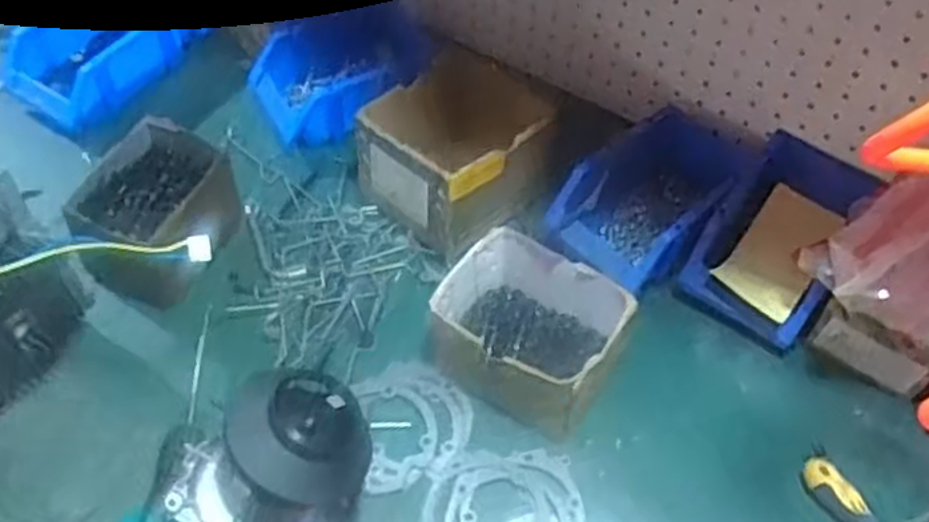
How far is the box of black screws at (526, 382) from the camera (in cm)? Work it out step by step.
Edge pixels: (442, 280), (607, 376)
Real size: about 16.4 cm
Size in pixels = sqrt((607 - 442)^2 + (376 - 280)^2) = 191 px
Focal length: about 900 px
Distance = focal length * real size / size in pixels = 900 * 16.4 / 191 = 77.3 cm
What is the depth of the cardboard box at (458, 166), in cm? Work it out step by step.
Edge pixels: (381, 208), (550, 89)
Real size: about 19.9 cm
Size in pixels = sqrt((550 - 381)^2 + (208 - 89)^2) = 207 px
Distance = focal length * real size / size in pixels = 900 * 19.9 / 207 = 86.5 cm
